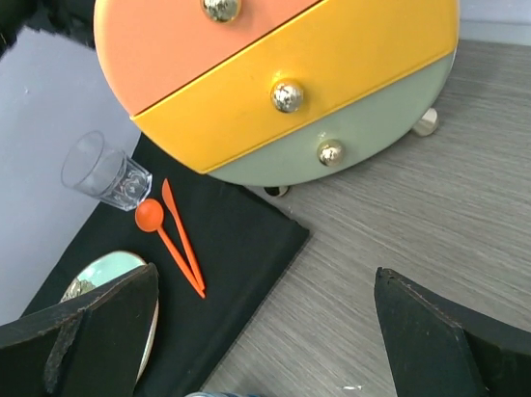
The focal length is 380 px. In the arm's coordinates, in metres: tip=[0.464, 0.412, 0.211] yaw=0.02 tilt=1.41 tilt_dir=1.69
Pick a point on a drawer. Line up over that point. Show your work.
Drawer: at (344, 48)
Spot straight below the gripper: (387, 357)
Offset right in the image ~ 0.036 m, after correcting for the viewing angle (in raw pixels, the point is left of the landing spot)
Offset up in the image ~ 0.156 m
Image right, in the arm's axes = (cos(yaw), sin(yaw)) = (cos(0.02), sin(0.02)) = (1.000, 0.020)
Image up, in the arm's axes = (-sin(yaw), cos(yaw)) = (-0.020, 1.000)
Move = offset right * image right + offset up * image up = 0.036 * (1.000, 0.020) + 0.156 * (-0.020, 1.000) = (0.033, 0.157) m
Goal = tip + move = (0.464, 0.412) + (0.033, 0.157) = (0.497, 0.569) m
Length of the move = sqrt(0.033**2 + 0.157**2) = 0.160 m
Lined up already (within 0.02 m)? 0.160 >= 0.02, so no
